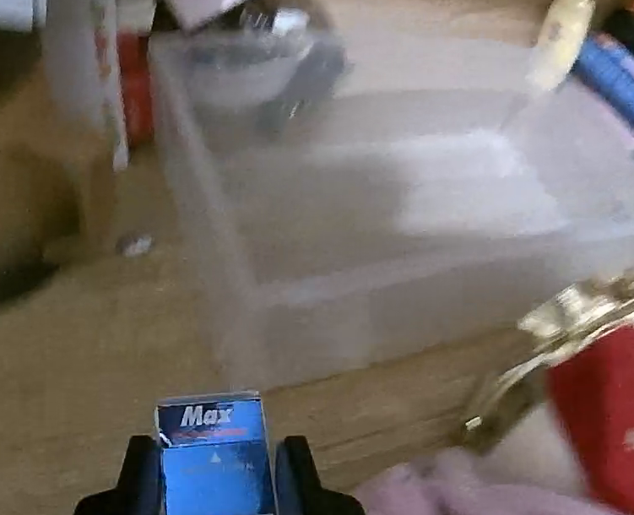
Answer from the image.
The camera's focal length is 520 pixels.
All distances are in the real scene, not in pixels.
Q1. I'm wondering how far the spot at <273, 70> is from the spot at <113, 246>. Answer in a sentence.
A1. The distance is about 5.0 in.

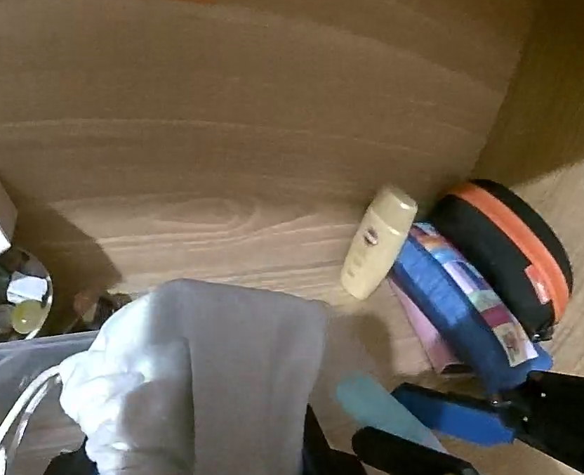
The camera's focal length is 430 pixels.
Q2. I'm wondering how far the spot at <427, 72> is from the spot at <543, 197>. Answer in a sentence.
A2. The distance is about 6.5 in.

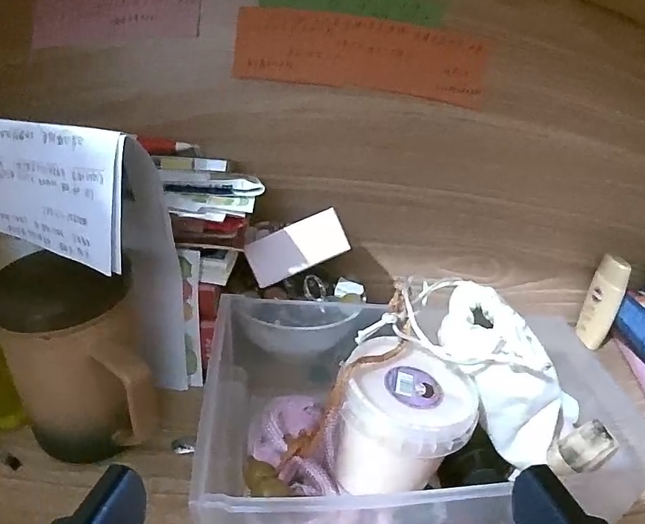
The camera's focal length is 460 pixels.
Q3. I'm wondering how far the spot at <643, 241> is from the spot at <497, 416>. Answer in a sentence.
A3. The distance is about 14.8 in.

